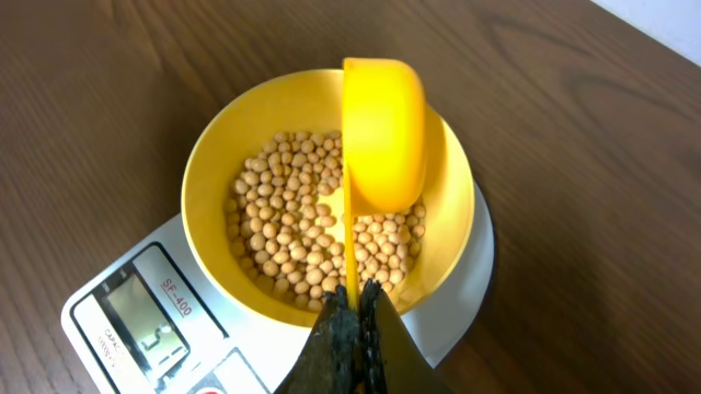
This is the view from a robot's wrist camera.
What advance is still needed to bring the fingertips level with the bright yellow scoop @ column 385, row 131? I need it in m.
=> 0.051m.
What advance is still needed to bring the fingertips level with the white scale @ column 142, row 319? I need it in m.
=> 0.064m.
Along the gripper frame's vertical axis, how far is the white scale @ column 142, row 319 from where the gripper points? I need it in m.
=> 0.061m down.
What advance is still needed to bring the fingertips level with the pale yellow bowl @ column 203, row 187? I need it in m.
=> 0.069m.
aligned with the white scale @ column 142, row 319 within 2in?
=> No.
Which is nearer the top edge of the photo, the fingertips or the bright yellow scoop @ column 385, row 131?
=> The bright yellow scoop @ column 385, row 131.
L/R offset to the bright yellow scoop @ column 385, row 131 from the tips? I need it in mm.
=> 13mm to the right.
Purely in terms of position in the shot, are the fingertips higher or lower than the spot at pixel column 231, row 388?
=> Higher.
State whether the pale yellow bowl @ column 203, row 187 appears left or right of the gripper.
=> Left.
